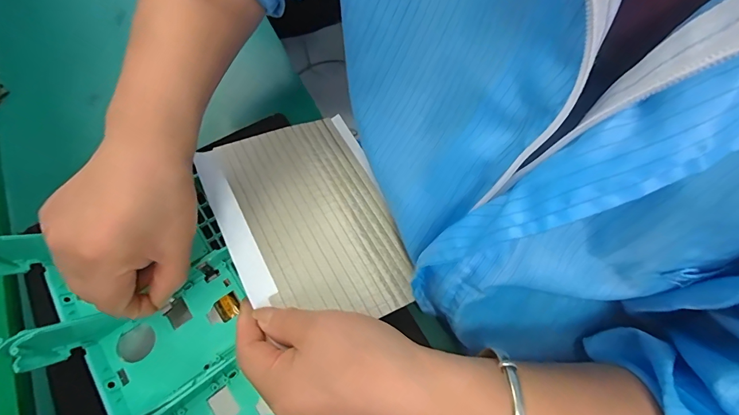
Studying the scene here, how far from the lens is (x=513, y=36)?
0.555 feet

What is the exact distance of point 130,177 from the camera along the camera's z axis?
0.216 meters

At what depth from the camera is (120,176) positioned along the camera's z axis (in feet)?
0.705

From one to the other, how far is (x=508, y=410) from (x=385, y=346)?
6.8 cm

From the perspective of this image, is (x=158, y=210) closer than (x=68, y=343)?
Yes

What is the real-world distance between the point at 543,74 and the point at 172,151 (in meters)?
0.211

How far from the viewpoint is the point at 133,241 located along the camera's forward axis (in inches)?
8.41

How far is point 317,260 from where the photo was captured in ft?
0.909

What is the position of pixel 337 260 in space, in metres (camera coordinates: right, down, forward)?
(-0.025, 0.040, 0.281)

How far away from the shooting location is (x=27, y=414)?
24.8 cm

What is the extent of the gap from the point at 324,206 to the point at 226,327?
4.70 inches

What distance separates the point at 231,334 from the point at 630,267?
25.6 cm

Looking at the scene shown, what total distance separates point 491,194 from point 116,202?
0.205 meters

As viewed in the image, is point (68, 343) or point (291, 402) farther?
point (68, 343)

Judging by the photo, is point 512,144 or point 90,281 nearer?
point 512,144

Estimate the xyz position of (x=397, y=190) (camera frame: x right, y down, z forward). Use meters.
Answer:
(0.019, -0.012, 0.247)

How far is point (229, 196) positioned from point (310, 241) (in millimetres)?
78

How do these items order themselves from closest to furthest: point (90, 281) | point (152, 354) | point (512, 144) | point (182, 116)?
1. point (512, 144)
2. point (90, 281)
3. point (182, 116)
4. point (152, 354)

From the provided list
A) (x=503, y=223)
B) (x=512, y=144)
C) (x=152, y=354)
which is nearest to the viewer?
(x=503, y=223)

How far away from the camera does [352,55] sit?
0.234 m

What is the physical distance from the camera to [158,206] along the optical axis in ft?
0.730

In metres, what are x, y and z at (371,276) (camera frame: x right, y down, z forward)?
(0.002, 0.052, 0.281)

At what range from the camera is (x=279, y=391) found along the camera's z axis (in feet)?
0.628
